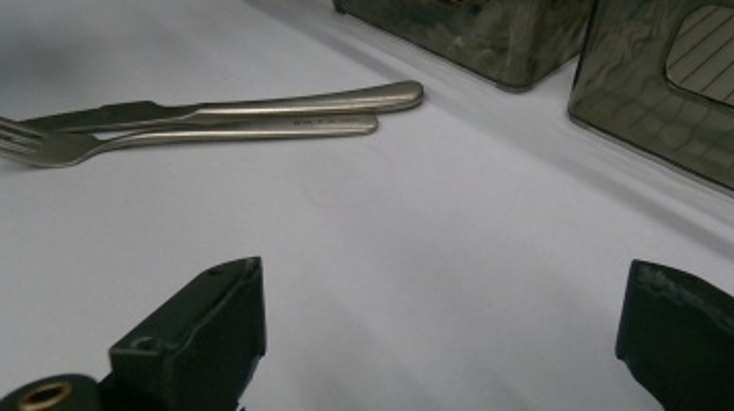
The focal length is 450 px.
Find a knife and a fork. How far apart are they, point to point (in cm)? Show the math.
Knife: pixel (397, 97), depth ~ 21.1 cm
Fork: pixel (5, 138), depth ~ 21.1 cm
Difference across the image ~ 18.7 cm
Depth difference = 21.1 - 21.1 = 0.0 cm
Total distance = sqrt(difference across the image**2 + depth difference**2) = sqrt(18.7**2 + 0.0**2) = 18.7 cm
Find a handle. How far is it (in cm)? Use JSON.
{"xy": [338, 126], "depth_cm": 20.3}
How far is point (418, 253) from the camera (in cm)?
15.8
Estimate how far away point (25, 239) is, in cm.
17.5
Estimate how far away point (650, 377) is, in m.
0.08
